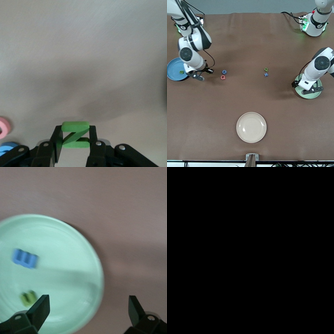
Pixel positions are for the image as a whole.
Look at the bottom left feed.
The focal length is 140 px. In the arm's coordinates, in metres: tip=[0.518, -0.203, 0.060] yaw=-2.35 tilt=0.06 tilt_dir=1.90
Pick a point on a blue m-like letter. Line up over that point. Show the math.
Blue m-like letter: pixel (24, 258)
Where the gripper would land: (91, 286)
Error right in the picture ≈ -0.106 m
Error up in the picture ≈ 0.047 m
Picture right, in the arm's axes = (cos(yaw), sin(yaw)) = (cos(-2.35), sin(-2.35)) = (-0.703, -0.711)
Picture up, in the arm's axes = (-sin(yaw), cos(yaw)) = (0.711, -0.703)
Move = error right × picture right + error up × picture up = -0.106 × (-0.703, -0.711) + 0.047 × (0.711, -0.703) = (0.108, 0.042) m
Goal = tip + move = (0.518, -0.203) + (0.108, 0.042) = (0.626, -0.161) m
Length of the move = √(0.108² + 0.042²) = 0.116 m
Lined up already (within 0.02 m)? 0.116 ≥ 0.02, so no
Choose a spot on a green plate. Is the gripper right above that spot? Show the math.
Green plate: pixel (89, 257)
Where the gripper would land: (91, 286)
Error right in the picture ≈ -0.003 m
Error up in the picture ≈ 0.047 m
Picture right, in the arm's axes = (cos(yaw), sin(yaw)) = (cos(-2.35), sin(-2.35)) = (-0.703, -0.711)
Picture up, in the arm's axes = (-sin(yaw), cos(yaw)) = (0.711, -0.703)
Move = error right × picture right + error up × picture up = -0.003 × (-0.703, -0.711) + 0.047 × (0.711, -0.703) = (0.036, -0.031) m
Goal = tip + move = (0.518, -0.203) + (0.036, -0.031) = (0.554, -0.234) m
Length of the move = √(0.036² + (-0.031)²) = 0.048 m
Lined up (within 0.02 m)? 0.048 ≥ 0.02, so no
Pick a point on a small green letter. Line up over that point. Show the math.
Small green letter: pixel (28, 298)
Where the gripper would land: (91, 286)
Error right in the picture ≈ -0.111 m
Error up in the picture ≈ -0.025 m
Picture right, in the arm's axes = (cos(yaw), sin(yaw)) = (cos(-2.35), sin(-2.35)) = (-0.703, -0.711)
Picture up, in the arm's axes = (-sin(yaw), cos(yaw)) = (0.711, -0.703)
Move = error right × picture right + error up × picture up = -0.111 × (-0.703, -0.711) + (-0.025) × (0.711, -0.703) = (0.060, 0.096) m
Goal = tip + move = (0.518, -0.203) + (0.060, 0.096) = (0.578, -0.107) m
Length of the move = √(0.060² + 0.096²) = 0.113 m
Lined up already (within 0.02 m)? 0.113 ≥ 0.02, so no
